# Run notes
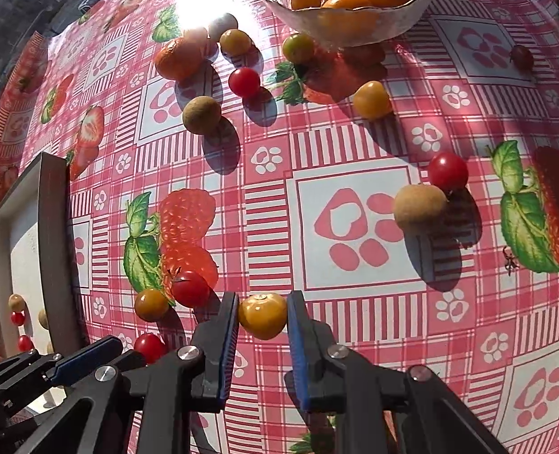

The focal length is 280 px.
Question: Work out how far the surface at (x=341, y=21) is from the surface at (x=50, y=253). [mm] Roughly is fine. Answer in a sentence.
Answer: The segment joining the surface at (x=341, y=21) and the surface at (x=50, y=253) has a length of 292 millimeters.

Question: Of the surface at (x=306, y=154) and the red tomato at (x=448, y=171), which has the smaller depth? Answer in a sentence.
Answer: Depth-wise, of the surface at (x=306, y=154) and the red tomato at (x=448, y=171), the nearer is the red tomato at (x=448, y=171).

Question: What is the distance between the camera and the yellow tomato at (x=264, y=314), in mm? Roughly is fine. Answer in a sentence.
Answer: From where the picture was taken, the yellow tomato at (x=264, y=314) is about 107 millimeters away.

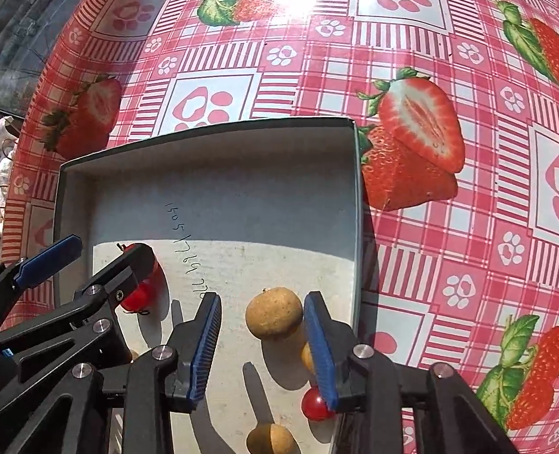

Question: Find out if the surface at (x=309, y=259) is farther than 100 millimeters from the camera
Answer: yes

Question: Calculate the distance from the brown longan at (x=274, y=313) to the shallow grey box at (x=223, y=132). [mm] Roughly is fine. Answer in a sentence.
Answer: The brown longan at (x=274, y=313) and the shallow grey box at (x=223, y=132) sit about 88 millimeters from each other.

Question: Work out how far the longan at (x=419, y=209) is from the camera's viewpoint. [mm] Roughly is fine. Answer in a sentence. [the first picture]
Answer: The longan at (x=419, y=209) appears at a camera distance of 115 millimeters.

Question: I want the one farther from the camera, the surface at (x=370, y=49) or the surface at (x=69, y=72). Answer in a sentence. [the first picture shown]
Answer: Checking the surface at (x=370, y=49) against the surface at (x=69, y=72), the farther from the camera turns out to be the surface at (x=69, y=72).

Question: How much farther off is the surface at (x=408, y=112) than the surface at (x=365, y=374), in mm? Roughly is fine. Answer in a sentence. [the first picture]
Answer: The distance from the camera to the surface at (x=408, y=112) exceeds that to the surface at (x=365, y=374) by 76 millimeters.

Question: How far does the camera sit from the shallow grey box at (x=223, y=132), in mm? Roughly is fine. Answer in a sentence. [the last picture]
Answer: The shallow grey box at (x=223, y=132) lies at roughly 124 millimeters from the camera.

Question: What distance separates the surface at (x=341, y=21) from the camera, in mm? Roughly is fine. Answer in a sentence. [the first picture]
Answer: The surface at (x=341, y=21) lies at roughly 121 millimeters from the camera.

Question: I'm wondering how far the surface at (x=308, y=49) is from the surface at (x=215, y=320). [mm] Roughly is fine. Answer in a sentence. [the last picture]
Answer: The distance from the surface at (x=215, y=320) to the surface at (x=308, y=49) is 166 millimeters.

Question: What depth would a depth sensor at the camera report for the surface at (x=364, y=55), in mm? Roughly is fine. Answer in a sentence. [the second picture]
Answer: From where the picture was taken, the surface at (x=364, y=55) is about 142 millimeters away.

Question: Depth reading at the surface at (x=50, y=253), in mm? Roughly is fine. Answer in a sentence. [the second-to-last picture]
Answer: The surface at (x=50, y=253) has a depth from the camera of 189 millimeters.

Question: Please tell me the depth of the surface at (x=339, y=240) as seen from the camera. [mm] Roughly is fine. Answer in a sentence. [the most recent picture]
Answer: The distance between the lens and the surface at (x=339, y=240) is 136 millimeters.

